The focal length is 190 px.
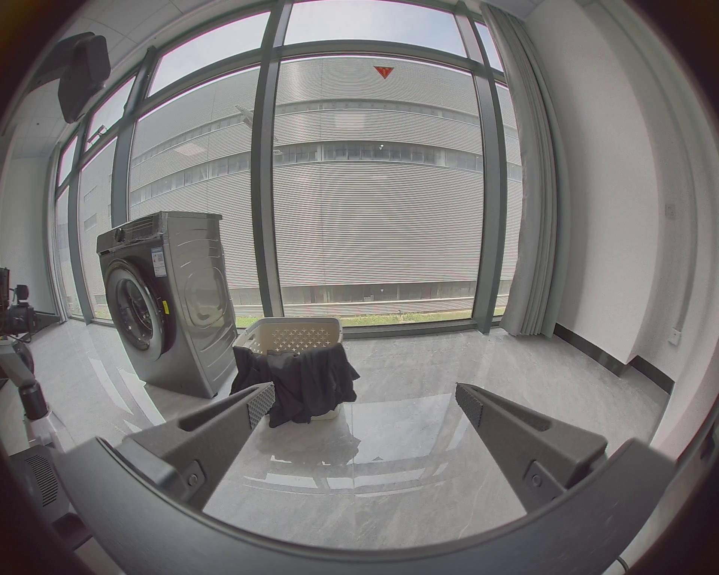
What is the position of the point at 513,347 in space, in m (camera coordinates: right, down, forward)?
(1.021, 0.398, 1.055)

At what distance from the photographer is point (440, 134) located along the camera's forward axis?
39.81 inches

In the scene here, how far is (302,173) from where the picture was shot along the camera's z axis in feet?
3.437

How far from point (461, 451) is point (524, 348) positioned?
0.922m

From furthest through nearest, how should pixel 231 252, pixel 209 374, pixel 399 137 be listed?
pixel 231 252, pixel 399 137, pixel 209 374

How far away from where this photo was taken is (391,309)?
4.387 feet

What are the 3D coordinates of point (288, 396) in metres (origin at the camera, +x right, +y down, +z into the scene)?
(-0.229, 0.350, 0.554)

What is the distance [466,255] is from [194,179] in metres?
1.992

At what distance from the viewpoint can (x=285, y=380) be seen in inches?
21.28

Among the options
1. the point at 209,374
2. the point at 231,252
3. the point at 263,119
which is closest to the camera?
the point at 209,374

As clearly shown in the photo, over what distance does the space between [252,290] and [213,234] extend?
0.517 m

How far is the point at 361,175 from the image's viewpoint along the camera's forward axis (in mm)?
1076

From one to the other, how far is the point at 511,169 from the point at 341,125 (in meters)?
1.197

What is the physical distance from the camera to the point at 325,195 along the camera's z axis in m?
1.097

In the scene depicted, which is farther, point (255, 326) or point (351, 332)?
point (351, 332)

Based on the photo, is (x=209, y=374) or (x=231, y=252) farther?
(x=231, y=252)

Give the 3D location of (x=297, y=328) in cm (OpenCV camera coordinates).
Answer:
(-26.7, 17.7, 80.5)

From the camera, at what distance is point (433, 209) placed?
1159 millimetres

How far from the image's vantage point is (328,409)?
584 mm

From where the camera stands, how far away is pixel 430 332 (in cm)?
131.5

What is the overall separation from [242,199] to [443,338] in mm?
1613

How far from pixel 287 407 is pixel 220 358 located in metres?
0.529
